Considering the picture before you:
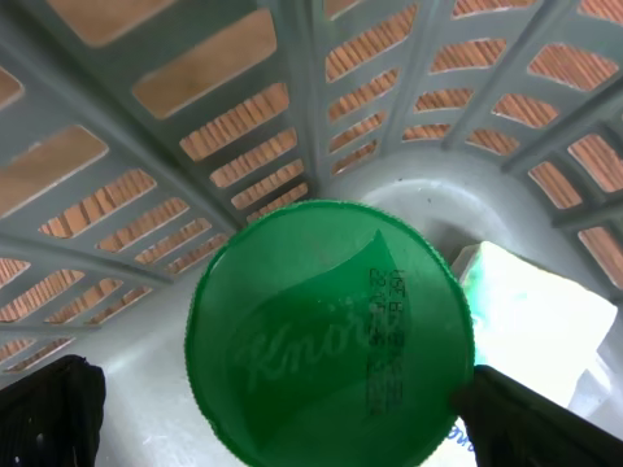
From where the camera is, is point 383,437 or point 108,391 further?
point 108,391

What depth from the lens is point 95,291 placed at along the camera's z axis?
131 millimetres

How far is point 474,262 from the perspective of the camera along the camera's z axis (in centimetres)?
15.5

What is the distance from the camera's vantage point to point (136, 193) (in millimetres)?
94

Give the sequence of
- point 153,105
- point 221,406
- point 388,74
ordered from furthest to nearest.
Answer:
point 388,74 > point 221,406 > point 153,105

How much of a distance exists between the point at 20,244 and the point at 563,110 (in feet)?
0.493

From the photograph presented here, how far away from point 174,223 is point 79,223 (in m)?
0.031

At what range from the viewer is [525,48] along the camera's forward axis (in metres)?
0.115

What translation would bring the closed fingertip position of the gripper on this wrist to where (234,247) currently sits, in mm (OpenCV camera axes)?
(-9, -31, 0)

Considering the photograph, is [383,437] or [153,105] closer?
[153,105]

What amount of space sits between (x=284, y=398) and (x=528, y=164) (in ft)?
0.416

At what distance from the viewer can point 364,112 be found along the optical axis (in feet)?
0.413

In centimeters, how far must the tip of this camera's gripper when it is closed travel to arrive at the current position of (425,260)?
4.4

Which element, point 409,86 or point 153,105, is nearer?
point 153,105

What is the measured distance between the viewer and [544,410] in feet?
0.243

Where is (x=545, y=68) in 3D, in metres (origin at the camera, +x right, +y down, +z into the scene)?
(0.065, -0.046, 0.122)

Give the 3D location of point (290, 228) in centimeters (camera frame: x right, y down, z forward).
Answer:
(-0.5, -0.1, 9.6)

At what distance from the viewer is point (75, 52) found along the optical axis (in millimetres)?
53

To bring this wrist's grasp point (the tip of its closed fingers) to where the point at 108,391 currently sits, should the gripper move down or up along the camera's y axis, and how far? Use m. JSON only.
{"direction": "down", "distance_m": 0.035}

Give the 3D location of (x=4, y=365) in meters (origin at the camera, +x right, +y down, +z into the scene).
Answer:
(-0.110, 0.047, 0.142)

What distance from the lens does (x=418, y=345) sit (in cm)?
9.5

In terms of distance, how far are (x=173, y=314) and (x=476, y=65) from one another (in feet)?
0.471

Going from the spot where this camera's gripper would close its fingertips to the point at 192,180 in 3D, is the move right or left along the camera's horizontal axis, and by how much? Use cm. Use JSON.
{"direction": "left", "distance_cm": 2.1}

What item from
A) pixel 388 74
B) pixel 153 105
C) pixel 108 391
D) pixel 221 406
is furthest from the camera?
pixel 108 391

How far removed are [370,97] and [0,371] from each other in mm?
162

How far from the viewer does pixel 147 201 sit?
0.099 meters

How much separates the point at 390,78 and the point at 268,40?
5.1 cm
